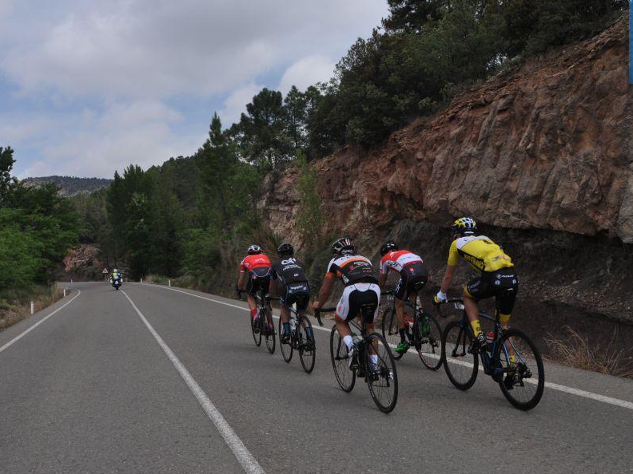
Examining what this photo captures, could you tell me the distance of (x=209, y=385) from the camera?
719 centimetres

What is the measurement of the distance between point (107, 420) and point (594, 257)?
8723mm

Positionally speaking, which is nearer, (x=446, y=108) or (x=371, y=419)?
(x=371, y=419)

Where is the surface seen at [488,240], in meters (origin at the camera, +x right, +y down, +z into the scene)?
(1.91, 0.04, 5.73)

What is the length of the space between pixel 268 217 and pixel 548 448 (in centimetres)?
2791

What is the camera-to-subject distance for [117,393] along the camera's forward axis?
693cm

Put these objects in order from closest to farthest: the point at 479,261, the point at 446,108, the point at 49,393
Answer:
the point at 479,261 < the point at 49,393 < the point at 446,108

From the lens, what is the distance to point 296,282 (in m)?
8.11

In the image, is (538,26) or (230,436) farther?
(538,26)

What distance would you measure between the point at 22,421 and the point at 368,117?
17284mm

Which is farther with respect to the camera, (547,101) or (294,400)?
(547,101)

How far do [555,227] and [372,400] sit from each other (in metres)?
6.53

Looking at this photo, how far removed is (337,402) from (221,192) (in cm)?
3814

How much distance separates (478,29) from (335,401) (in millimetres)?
15018

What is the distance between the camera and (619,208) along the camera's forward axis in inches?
356

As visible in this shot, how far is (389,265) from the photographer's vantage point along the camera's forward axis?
759 centimetres

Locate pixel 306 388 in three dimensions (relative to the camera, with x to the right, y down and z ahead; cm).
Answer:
(-12, 195, 678)

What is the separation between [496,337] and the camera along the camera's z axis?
540 cm

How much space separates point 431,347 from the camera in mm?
8112

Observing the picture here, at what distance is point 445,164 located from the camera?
14761 mm

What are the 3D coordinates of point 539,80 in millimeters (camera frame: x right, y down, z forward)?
(5245, -3682, 12056)

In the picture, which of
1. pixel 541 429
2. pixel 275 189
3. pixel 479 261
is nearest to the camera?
pixel 541 429

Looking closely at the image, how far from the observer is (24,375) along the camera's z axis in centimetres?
877
